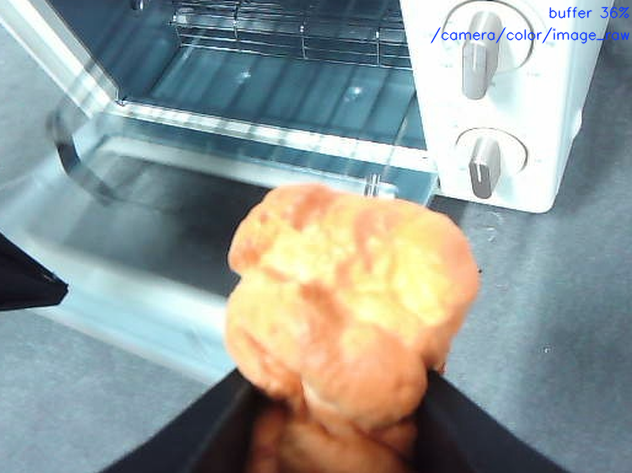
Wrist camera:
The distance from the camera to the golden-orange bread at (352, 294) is 10 cm.
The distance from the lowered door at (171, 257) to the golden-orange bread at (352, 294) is 33 cm.
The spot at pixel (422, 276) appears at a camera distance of 10 cm.
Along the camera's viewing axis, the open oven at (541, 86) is 24 cm out.
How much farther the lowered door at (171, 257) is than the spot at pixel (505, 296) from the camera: 8 cm.
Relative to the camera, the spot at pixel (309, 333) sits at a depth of 9 cm.
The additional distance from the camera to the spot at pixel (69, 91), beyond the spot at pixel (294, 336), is 34 cm.
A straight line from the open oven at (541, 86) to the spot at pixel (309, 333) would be 19 cm long.
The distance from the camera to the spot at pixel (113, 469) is 8 cm.
